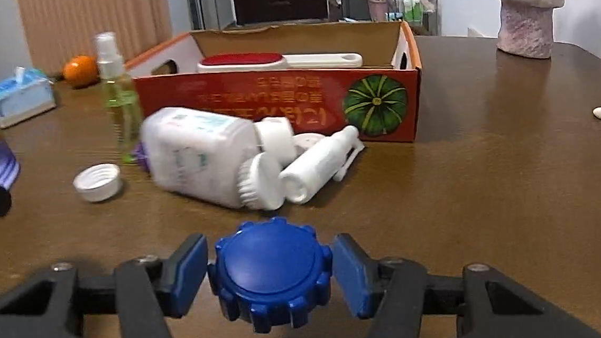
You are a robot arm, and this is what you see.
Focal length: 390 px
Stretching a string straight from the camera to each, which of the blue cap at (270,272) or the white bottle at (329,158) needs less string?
the blue cap

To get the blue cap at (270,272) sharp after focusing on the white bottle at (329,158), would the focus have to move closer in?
yes

